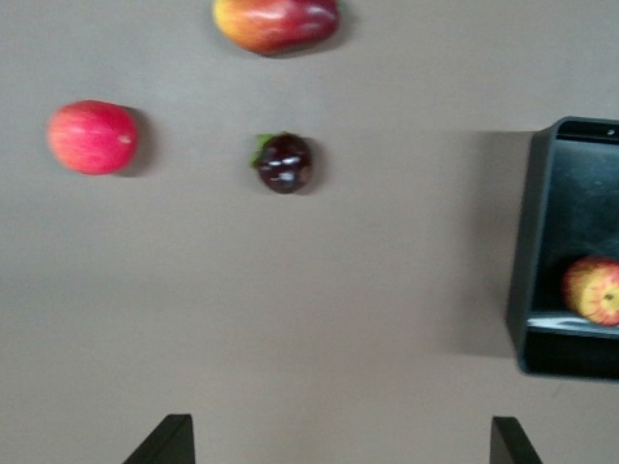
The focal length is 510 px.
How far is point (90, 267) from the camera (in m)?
0.583
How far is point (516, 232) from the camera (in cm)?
55.4
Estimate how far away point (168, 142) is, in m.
0.549
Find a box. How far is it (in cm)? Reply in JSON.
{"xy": [610, 191], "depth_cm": 53.9}
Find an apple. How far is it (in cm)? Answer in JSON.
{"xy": [601, 289], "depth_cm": 49.4}
